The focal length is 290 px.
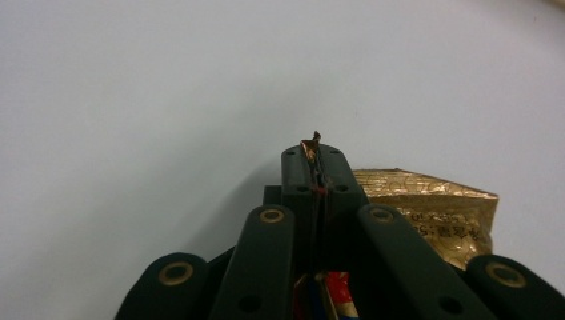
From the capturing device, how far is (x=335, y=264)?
0.083m

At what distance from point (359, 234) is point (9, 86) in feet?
0.569

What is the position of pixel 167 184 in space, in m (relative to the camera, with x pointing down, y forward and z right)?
(0.010, 0.121, -0.049)

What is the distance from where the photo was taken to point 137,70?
0.146 m

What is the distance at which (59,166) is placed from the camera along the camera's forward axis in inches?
4.84

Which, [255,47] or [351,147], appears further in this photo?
[255,47]

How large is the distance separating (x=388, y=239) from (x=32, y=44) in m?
0.193

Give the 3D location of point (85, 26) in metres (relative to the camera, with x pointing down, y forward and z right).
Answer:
(-0.073, 0.157, -0.108)

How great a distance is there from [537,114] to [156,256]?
188 mm

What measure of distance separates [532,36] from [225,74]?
17.5 cm

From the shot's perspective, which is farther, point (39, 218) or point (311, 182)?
point (39, 218)

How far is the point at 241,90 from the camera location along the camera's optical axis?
0.143 m

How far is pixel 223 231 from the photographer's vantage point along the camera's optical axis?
11.5cm

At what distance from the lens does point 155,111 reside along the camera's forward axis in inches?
5.36

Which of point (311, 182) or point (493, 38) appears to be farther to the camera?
point (493, 38)

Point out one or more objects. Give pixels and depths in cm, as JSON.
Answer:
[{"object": "packet", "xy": [436, 203], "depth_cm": 9.4}]

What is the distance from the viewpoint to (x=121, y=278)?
106 mm

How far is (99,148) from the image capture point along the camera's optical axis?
12.7cm
